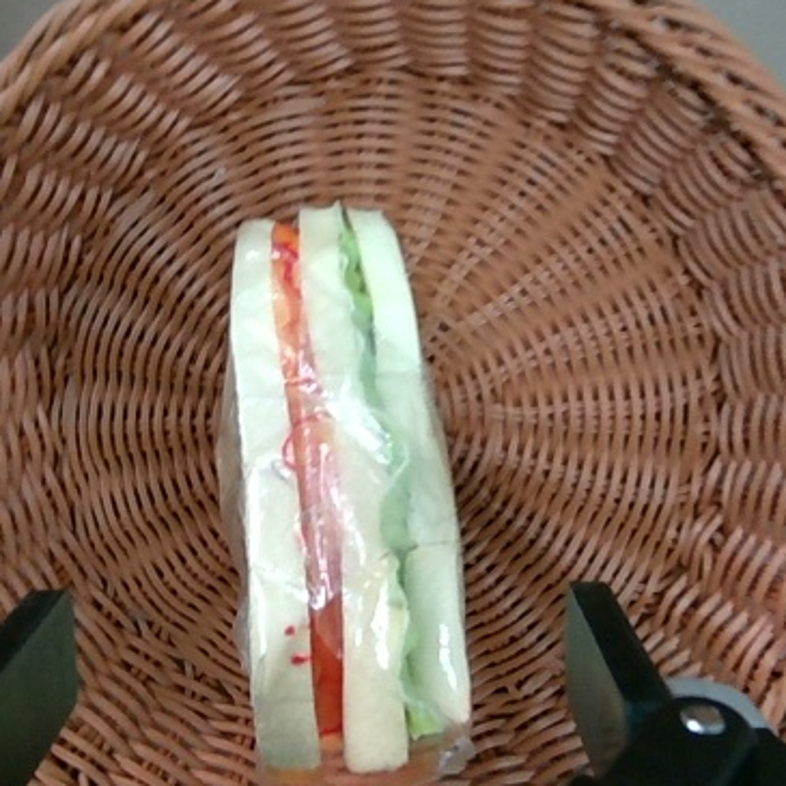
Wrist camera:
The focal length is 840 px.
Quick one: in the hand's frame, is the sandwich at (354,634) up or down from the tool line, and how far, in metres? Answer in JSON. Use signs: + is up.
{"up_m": -0.020}

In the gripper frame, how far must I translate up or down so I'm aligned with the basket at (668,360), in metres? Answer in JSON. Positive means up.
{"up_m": 0.013}

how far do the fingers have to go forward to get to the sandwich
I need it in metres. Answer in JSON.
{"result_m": 0.007}

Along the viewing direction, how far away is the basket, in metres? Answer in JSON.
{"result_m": 0.265}

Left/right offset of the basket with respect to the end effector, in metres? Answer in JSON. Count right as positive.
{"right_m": 0.106}

